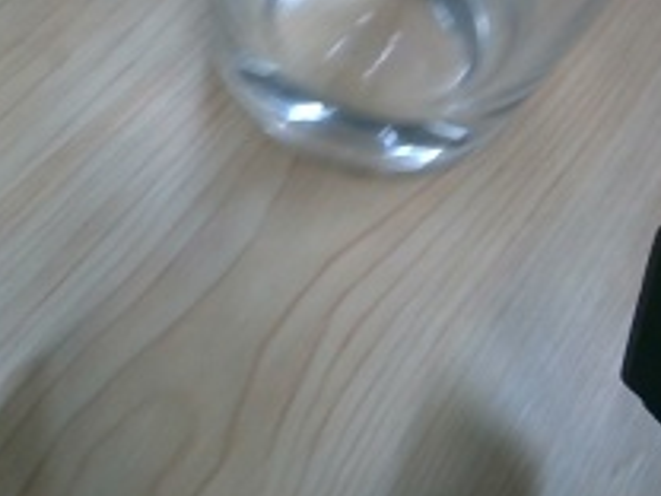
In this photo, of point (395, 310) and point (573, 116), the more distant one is point (573, 116).
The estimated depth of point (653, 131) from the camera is fifteen centimetres.
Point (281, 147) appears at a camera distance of thirteen centimetres.
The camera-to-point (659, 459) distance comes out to twelve centimetres.
